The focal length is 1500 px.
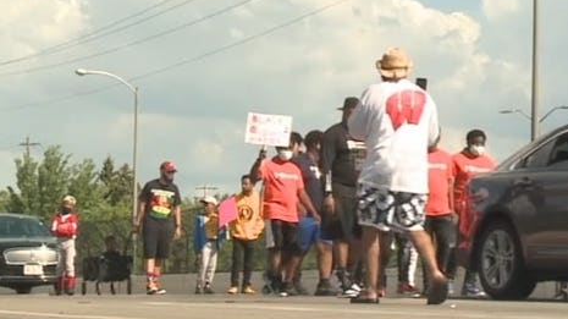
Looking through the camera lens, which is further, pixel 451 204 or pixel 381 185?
pixel 451 204

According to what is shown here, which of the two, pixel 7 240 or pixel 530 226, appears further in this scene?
pixel 7 240

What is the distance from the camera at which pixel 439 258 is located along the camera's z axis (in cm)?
1531

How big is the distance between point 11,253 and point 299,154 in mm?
9969

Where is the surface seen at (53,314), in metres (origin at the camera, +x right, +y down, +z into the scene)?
(-1.84, 1.24, 11.91)

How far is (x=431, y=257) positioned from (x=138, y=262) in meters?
37.5

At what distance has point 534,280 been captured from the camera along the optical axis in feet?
44.1

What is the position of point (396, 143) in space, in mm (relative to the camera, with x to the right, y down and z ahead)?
(799, -113, 10663)

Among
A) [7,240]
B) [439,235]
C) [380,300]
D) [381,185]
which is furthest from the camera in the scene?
[7,240]

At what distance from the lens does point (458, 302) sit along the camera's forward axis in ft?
40.8

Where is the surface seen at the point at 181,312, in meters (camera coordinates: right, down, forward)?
(-0.79, 1.18, 11.53)

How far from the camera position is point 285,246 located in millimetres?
17317

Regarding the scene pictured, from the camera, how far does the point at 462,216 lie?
47.0 feet

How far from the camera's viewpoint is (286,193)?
17075mm

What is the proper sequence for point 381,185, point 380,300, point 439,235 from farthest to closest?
1. point 439,235
2. point 380,300
3. point 381,185

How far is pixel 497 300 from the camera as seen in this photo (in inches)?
535

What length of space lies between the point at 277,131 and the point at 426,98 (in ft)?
60.3

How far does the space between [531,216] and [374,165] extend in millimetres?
2854

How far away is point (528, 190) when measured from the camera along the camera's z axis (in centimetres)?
1330

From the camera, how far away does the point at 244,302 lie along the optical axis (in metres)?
13.4

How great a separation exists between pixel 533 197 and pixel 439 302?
2423mm

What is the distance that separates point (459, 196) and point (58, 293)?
11.6 m

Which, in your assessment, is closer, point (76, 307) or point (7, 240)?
point (76, 307)
